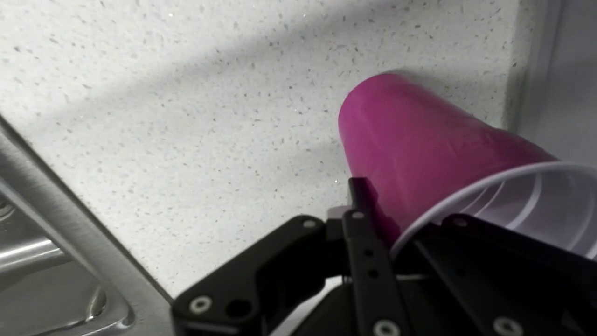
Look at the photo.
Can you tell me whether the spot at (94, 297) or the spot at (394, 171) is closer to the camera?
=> the spot at (394, 171)
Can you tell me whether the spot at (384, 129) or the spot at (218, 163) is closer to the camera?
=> the spot at (384, 129)
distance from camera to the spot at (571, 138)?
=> about 0.259m
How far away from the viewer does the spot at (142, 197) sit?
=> about 0.258m
